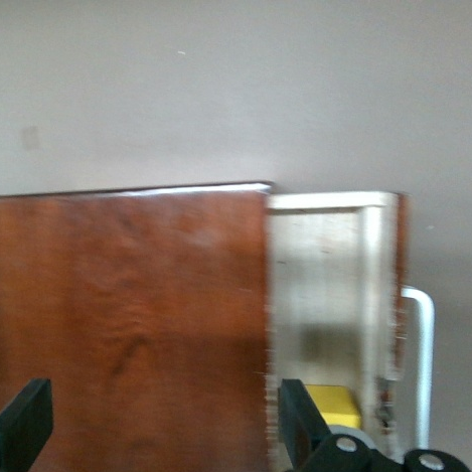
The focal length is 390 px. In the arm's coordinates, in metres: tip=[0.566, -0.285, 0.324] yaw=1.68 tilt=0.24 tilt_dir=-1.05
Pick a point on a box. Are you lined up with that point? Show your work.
Box: pixel (118, 322)
Spot straight below the gripper: (214, 299)
Error right in the picture ≈ -0.076 m
Error up in the picture ≈ -0.022 m
Picture right, in the arm's axes = (cos(yaw), sin(yaw)) = (cos(1.68), sin(1.68)) = (-0.109, 0.994)
Picture up, in the arm's axes = (-sin(yaw), cos(yaw)) = (-0.994, -0.109)
Move = error right * picture right + error up * picture up = -0.076 * (-0.109, 0.994) + (-0.022) * (-0.994, -0.109) = (0.030, -0.073) m
Goal = tip + move = (0.566, -0.285) + (0.030, -0.073) = (0.596, -0.358) m
Distance to move = sqrt(0.030^2 + (-0.073)^2) = 0.079 m
Lined up (within 0.02 m)? 0.079 >= 0.02, so no
